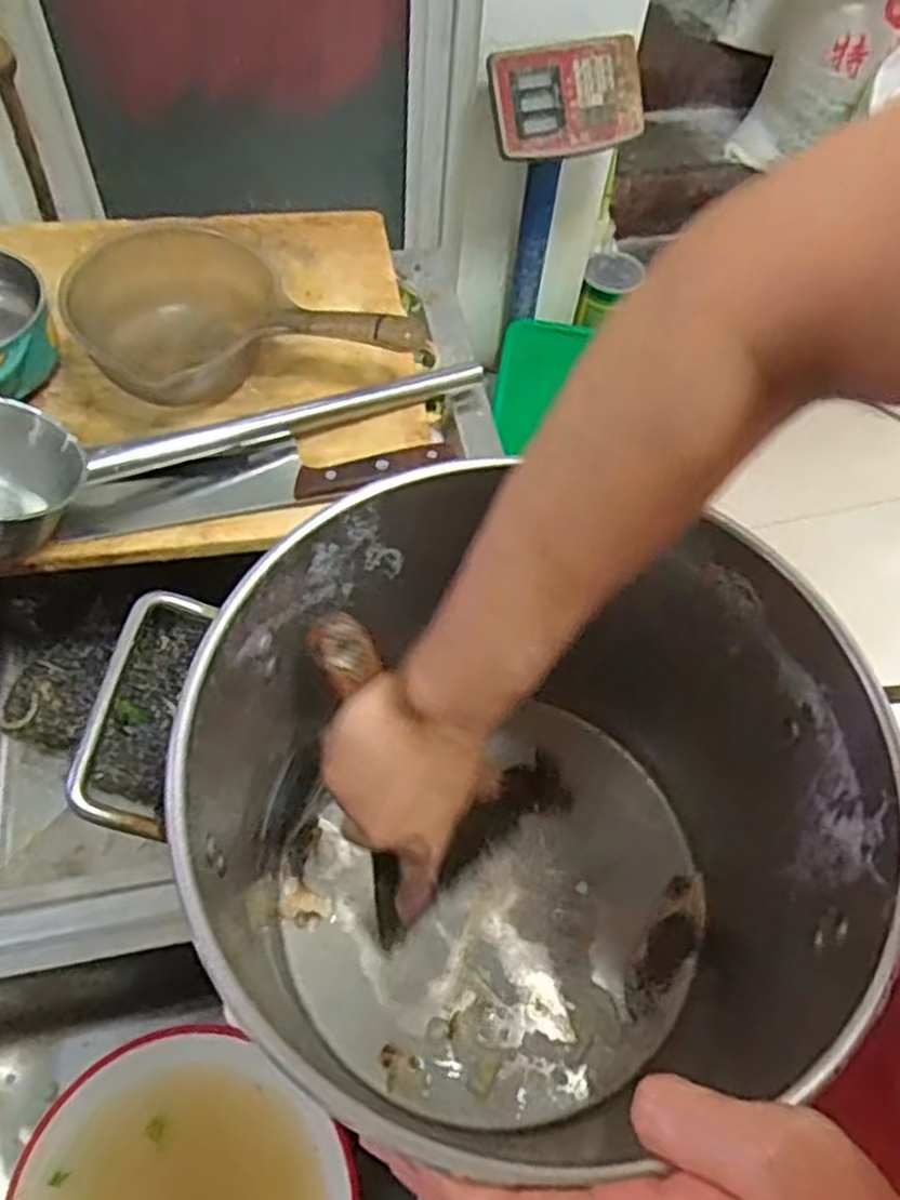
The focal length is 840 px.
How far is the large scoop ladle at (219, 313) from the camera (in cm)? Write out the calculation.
Edge pixels: (122, 386), (423, 318)
Real span ≈ 25.4 cm
Span in pixels = √((423 - 122)² + (386 - 318)²) = 309 px
Depth = focal length · real span / span in pixels = 840 · 25.4 / 309 = 69.0 cm
